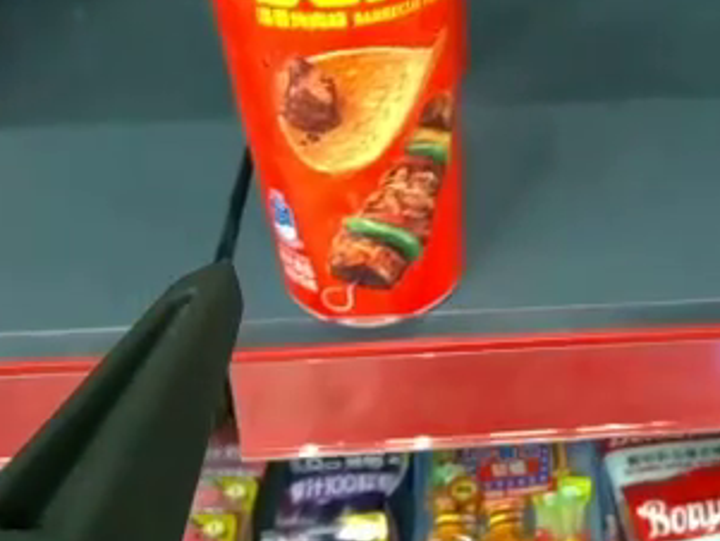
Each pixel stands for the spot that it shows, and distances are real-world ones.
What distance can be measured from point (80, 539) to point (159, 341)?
35mm

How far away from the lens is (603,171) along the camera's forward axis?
31.4 centimetres

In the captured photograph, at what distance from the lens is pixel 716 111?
0.34m

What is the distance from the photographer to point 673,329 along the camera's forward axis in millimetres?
248

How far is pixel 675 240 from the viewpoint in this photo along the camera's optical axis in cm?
27.7

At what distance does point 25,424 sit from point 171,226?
0.287ft

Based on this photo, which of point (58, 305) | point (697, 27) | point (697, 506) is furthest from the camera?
point (697, 506)

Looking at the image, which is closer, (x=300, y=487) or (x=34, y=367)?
(x=34, y=367)

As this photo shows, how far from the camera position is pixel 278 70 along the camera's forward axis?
20.8 centimetres

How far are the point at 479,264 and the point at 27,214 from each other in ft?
0.60

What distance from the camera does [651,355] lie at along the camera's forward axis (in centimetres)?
24.7

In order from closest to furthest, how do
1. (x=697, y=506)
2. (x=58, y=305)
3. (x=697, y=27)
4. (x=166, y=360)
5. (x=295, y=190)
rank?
(x=166, y=360)
(x=295, y=190)
(x=58, y=305)
(x=697, y=27)
(x=697, y=506)

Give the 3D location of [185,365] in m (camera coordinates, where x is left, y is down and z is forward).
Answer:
(0.022, 0.013, 0.108)

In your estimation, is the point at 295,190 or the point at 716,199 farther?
the point at 716,199

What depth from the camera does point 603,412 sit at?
256 mm

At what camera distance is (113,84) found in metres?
0.41

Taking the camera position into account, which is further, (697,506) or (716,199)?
(697,506)

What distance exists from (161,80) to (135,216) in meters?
0.11

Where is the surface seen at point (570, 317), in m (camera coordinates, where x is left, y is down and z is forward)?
(-0.071, 0.016, 0.256)

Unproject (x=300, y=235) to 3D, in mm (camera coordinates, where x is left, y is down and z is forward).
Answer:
(17, -10, 245)

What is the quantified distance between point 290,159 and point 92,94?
21.4cm

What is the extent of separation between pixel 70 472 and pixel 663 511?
1.911 ft

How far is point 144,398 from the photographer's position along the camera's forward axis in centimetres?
9.9
